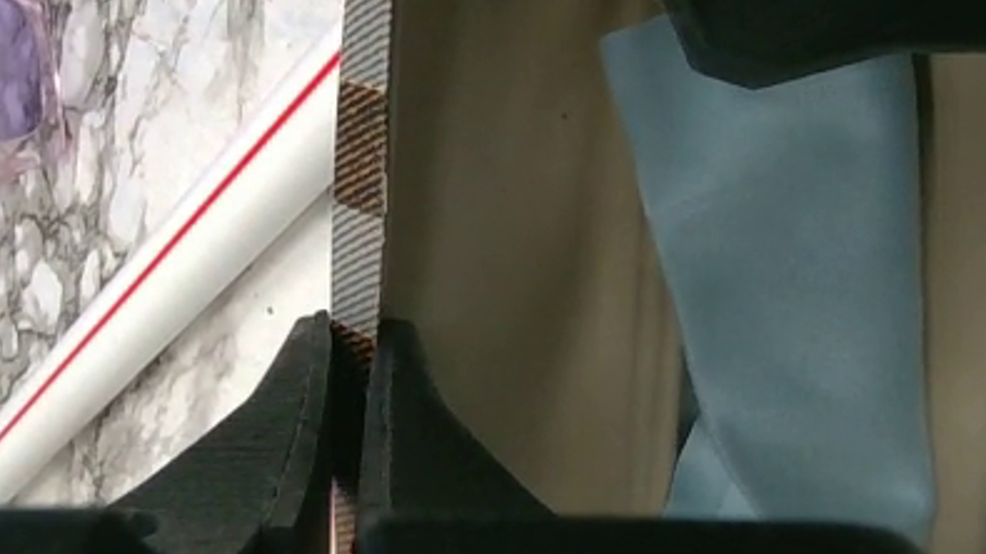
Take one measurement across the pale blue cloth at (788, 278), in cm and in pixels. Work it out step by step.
Real size ≈ 3.7 cm
Endpoints: (670, 284), (919, 273)
Size in pixels = sqrt((919 - 670)^2 + (284 - 273)^2) = 249 px
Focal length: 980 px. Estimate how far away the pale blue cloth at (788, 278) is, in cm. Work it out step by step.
Depth = focal length * real size / size in pixels = 980 * 3.7 / 249 = 14.6 cm
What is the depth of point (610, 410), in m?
0.165
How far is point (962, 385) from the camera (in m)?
0.141
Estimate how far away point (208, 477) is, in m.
0.086
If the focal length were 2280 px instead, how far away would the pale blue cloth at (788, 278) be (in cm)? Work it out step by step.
Depth = focal length * real size / size in pixels = 2280 * 3.7 / 249 = 33.9 cm
